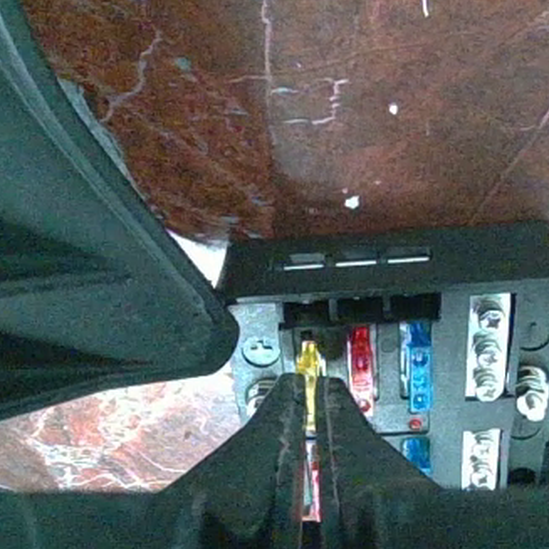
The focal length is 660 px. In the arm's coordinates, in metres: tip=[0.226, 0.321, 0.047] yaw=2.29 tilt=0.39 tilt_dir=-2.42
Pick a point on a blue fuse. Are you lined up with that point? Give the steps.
Blue fuse: at (418, 334)
Spot straight below the gripper: (293, 356)
Offset right in the picture ~ 0.029 m
Offset up in the picture ~ 0.008 m
Picture right, in the arm's axes = (cos(yaw), sin(yaw)) = (cos(2.29), sin(2.29)) = (-0.659, 0.752)
Picture up, in the arm's axes = (-sin(yaw), cos(yaw)) = (-0.752, -0.659)
Move = offset right * picture right + offset up * picture up = 0.029 * (-0.659, 0.752) + 0.008 * (-0.752, -0.659) = (-0.025, 0.017) m
New position = tip + move = (0.226, 0.321) + (-0.025, 0.017) = (0.201, 0.338) m
Length of the move = sqrt((-0.025)**2 + 0.017**2) = 0.030 m
Lined up (within 0.02 m)? 0.030 >= 0.02, so no
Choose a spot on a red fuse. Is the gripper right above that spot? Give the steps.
Red fuse: at (358, 343)
Spot straight below the gripper: (293, 356)
Offset right in the picture ~ 0.015 m
Offset up in the picture ~ 0.007 m
Picture right, in the arm's axes = (cos(yaw), sin(yaw)) = (cos(2.29), sin(2.29)) = (-0.659, 0.752)
Picture up, in the arm's axes = (-sin(yaw), cos(yaw)) = (-0.752, -0.659)
Move = offset right * picture right + offset up * picture up = 0.015 * (-0.659, 0.752) + 0.007 * (-0.752, -0.659) = (-0.015, 0.007) m
New position = tip + move = (0.226, 0.321) + (-0.015, 0.007) = (0.211, 0.328) m
Length of the move = sqrt((-0.015)**2 + 0.007**2) = 0.017 m
Lined up (within 0.02 m)? 0.017 < 0.02, so yes
